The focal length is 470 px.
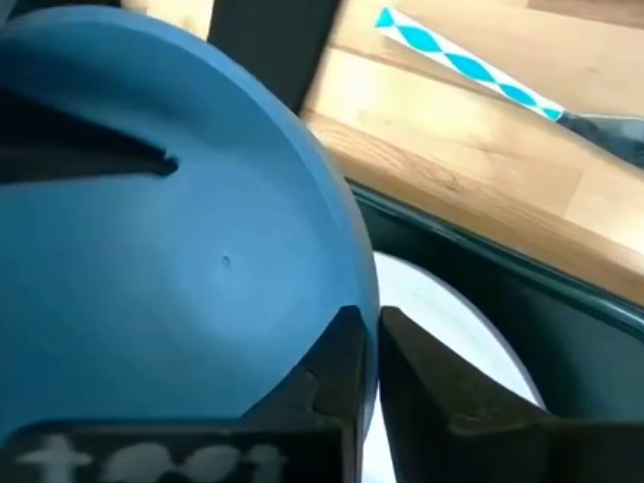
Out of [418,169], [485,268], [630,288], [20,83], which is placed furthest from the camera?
[418,169]

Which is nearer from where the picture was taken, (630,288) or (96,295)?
(96,295)

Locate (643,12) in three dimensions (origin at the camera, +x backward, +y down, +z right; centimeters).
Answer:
(-19.2, -9.6, 13.4)

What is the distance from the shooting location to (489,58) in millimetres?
241

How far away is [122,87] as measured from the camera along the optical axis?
0.410 ft

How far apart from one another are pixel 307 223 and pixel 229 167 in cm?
3.2

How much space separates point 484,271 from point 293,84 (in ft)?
0.607

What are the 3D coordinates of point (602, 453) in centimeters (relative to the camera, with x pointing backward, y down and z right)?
(-3.5, 1.6, 2.2)

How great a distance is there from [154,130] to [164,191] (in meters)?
0.024

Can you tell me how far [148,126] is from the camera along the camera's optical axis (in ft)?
0.469

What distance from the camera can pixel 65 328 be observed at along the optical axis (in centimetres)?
16.3

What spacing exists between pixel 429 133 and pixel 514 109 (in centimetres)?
5.2

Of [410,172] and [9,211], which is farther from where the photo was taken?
[410,172]

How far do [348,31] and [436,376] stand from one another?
28.0 centimetres

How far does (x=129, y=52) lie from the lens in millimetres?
107

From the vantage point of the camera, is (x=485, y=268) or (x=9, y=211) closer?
(x=9, y=211)

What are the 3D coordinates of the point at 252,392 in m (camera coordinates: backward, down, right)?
(-0.159, 0.051, -0.023)

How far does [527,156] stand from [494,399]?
0.203 metres

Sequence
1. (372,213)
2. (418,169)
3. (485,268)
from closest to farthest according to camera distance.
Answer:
(485,268) < (418,169) < (372,213)

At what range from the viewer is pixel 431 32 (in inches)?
9.98

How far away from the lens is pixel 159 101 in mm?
129

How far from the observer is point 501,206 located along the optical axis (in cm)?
25.2

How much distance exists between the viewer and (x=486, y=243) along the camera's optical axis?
239 millimetres
